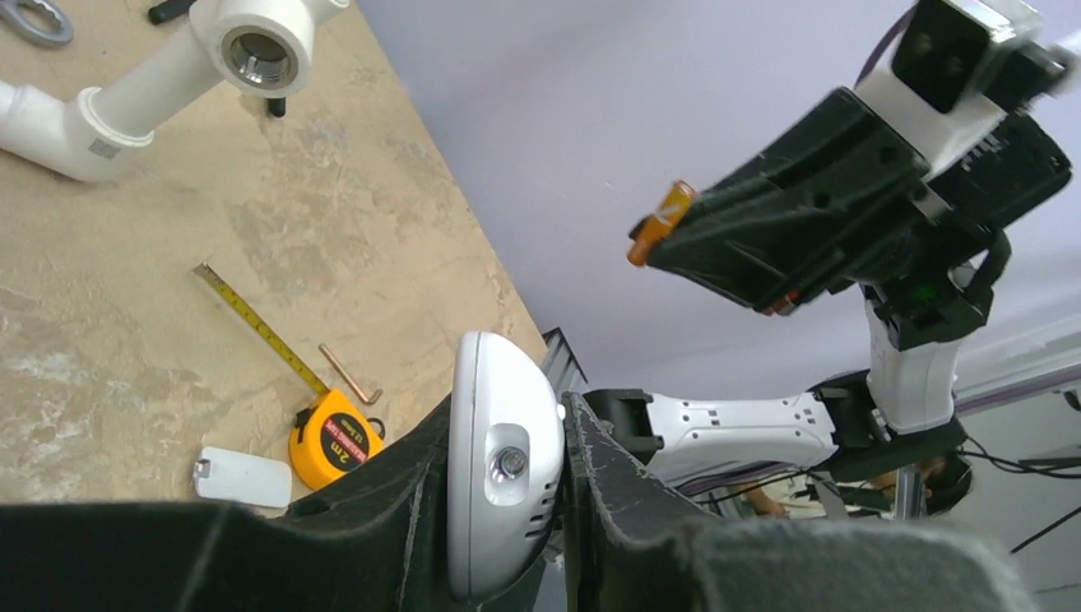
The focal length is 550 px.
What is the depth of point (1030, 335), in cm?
72.9
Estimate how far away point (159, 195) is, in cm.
33.3
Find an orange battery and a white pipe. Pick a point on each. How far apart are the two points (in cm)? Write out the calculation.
Orange battery: at (662, 222), depth ≈ 23.6 cm
White pipe: at (245, 38), depth ≈ 21.9 cm
Gap in the image plane ≈ 18.6 cm
Depth gap = 23.6 - 21.9 = 1.7 cm
Total distance = √(gap in the image plane² + depth gap²) = √(18.6² + 1.7²) = 18.7 cm
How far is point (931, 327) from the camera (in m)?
0.352
